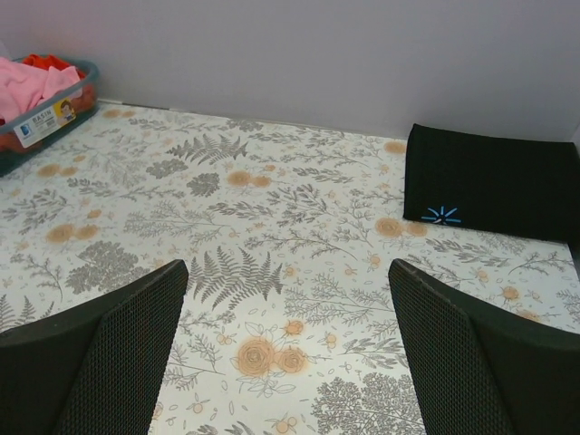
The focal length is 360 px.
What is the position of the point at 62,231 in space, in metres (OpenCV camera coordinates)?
(-0.351, 0.015, 0.541)

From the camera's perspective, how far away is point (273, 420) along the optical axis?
355 millimetres

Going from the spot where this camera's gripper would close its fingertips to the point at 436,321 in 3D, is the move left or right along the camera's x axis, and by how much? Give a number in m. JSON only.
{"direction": "right", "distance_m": 0.043}

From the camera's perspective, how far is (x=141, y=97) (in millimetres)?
816

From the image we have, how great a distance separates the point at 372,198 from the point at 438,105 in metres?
0.235

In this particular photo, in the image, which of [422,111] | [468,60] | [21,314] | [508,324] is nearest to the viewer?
[508,324]

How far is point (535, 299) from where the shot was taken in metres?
0.434

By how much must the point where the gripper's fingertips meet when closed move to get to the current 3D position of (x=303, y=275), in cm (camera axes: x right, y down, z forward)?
(1.8, 5.3, 32.3)

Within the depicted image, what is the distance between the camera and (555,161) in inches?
22.54

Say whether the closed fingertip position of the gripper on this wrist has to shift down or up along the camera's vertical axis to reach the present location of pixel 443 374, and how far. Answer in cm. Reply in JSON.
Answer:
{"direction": "down", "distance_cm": 2.3}

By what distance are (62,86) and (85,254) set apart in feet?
1.381

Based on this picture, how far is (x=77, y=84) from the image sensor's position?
2.294ft

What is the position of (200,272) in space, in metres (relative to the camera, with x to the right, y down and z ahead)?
(-0.121, 0.069, 0.481)

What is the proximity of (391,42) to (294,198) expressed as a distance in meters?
0.309

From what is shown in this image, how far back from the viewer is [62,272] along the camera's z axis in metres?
0.489

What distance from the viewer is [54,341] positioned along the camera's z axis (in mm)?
67

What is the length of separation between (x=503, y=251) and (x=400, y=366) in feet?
0.762

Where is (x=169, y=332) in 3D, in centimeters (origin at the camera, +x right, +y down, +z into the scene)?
(-4.3, 4.0, 12.7)

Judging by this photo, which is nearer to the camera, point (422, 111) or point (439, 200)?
point (439, 200)

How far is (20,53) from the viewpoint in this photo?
823mm

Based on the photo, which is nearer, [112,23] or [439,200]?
[439,200]

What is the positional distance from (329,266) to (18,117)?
23.32 inches

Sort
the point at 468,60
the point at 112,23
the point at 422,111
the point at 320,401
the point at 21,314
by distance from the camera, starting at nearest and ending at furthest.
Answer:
the point at 320,401 → the point at 21,314 → the point at 468,60 → the point at 422,111 → the point at 112,23

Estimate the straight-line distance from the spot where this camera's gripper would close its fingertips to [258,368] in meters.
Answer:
0.282

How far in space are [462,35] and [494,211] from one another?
282 mm

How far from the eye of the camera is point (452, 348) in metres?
0.091

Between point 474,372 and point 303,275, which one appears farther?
point 303,275
